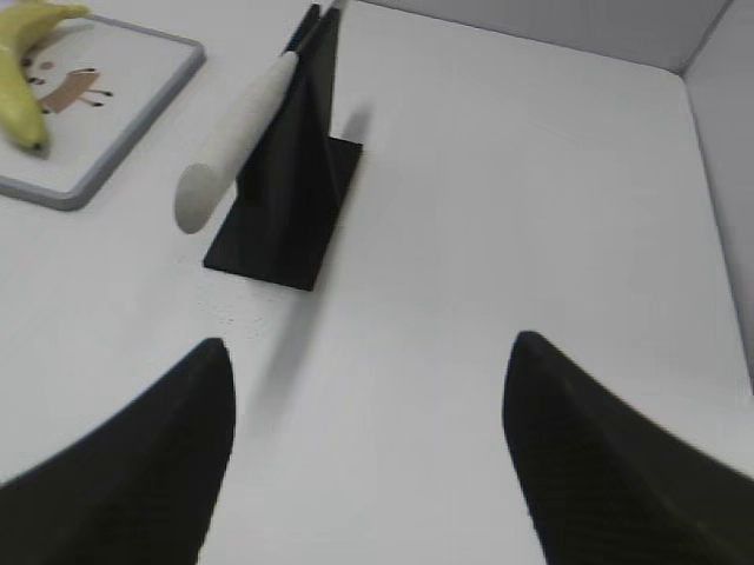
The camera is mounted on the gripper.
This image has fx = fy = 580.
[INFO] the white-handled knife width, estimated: 2.1 cm.
